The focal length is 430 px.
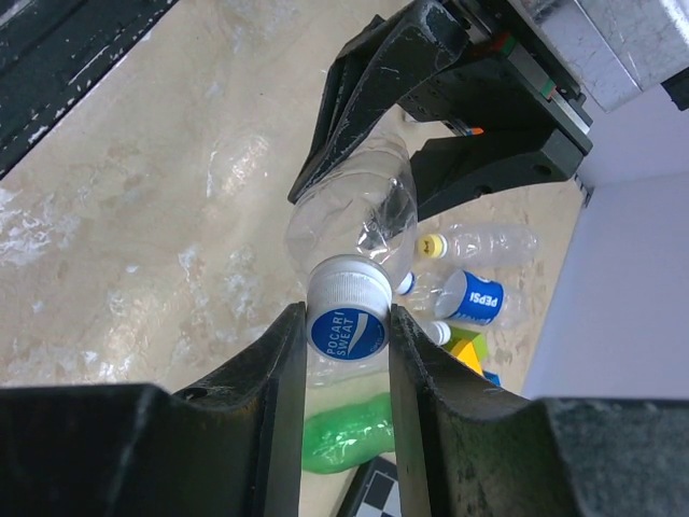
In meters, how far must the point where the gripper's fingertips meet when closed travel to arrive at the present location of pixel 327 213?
0.043

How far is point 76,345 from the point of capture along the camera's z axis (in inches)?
12.97

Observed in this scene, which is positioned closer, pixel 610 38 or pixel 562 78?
pixel 610 38

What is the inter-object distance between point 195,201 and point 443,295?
1.020 feet

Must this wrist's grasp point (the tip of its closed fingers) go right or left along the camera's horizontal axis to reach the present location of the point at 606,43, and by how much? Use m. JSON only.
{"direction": "right", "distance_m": 0.062}

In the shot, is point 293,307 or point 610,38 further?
point 293,307

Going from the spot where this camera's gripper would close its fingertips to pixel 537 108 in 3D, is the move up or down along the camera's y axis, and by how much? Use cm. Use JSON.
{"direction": "up", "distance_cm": 7.8}

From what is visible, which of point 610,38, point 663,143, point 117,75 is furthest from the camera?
point 663,143

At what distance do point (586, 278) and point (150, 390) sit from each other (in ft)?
2.808

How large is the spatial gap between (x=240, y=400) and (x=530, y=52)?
15.4cm

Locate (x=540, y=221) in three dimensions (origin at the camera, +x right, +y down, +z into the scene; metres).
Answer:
(0.330, -0.077, 0.740)

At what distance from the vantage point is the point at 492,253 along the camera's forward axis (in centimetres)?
56.3

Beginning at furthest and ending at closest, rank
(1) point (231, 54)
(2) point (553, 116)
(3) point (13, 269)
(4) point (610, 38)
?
1. (1) point (231, 54)
2. (3) point (13, 269)
3. (2) point (553, 116)
4. (4) point (610, 38)

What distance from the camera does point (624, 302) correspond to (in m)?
0.696

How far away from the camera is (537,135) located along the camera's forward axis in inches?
6.67

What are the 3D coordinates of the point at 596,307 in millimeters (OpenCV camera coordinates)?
(420, 73, 723)

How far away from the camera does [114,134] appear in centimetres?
34.8

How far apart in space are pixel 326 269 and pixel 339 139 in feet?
0.241

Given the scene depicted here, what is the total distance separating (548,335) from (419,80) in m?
0.698

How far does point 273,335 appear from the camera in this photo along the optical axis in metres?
0.109

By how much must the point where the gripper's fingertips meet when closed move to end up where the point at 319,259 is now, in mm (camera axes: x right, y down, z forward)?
(-11, -20, 12)

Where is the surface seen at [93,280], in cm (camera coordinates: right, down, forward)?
(-20.9, 1.2, 33.7)

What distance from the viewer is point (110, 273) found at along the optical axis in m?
0.344

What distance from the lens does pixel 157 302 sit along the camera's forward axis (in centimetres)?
36.6

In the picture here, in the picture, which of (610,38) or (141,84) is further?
(141,84)

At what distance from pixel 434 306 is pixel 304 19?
364 mm

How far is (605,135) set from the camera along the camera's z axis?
77.8cm
